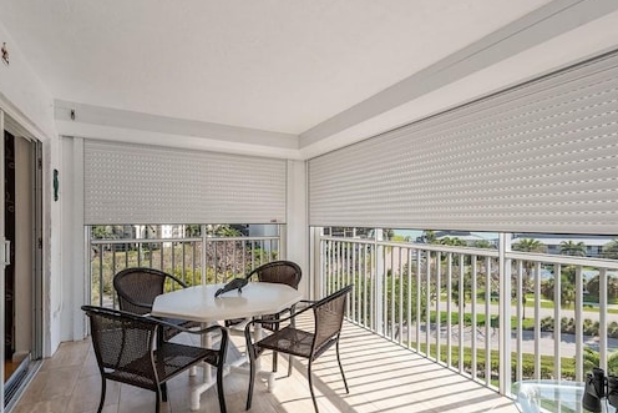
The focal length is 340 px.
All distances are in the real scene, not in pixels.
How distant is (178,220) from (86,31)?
2.37 m

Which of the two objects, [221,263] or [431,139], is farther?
[221,263]

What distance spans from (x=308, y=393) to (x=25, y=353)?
9.11 feet

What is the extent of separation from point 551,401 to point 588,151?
1436 mm

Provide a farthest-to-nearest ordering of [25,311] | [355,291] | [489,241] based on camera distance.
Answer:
1. [355,291]
2. [25,311]
3. [489,241]

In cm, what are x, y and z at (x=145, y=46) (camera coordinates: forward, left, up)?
(247, 111, 108)

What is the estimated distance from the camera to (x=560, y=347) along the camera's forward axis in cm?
229

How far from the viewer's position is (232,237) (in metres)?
4.81

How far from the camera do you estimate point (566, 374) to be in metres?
2.37

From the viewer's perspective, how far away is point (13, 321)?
128 inches

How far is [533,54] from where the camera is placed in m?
1.97

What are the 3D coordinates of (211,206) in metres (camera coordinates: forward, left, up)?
(4.51, 1.26, -0.02)

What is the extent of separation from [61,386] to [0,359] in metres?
0.63

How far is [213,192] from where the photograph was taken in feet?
14.9

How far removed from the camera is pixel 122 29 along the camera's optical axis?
7.45ft

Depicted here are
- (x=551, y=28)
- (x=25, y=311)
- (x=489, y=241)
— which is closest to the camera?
(x=551, y=28)

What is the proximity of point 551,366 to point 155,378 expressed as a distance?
296 cm

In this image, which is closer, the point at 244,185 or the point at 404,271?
the point at 404,271

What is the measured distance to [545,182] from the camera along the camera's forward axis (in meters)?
2.16

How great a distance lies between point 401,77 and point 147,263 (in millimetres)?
3662

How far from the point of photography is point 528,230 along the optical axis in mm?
2235

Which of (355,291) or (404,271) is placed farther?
(355,291)

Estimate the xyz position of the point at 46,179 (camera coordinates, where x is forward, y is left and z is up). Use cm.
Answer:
(341, 248, 24)
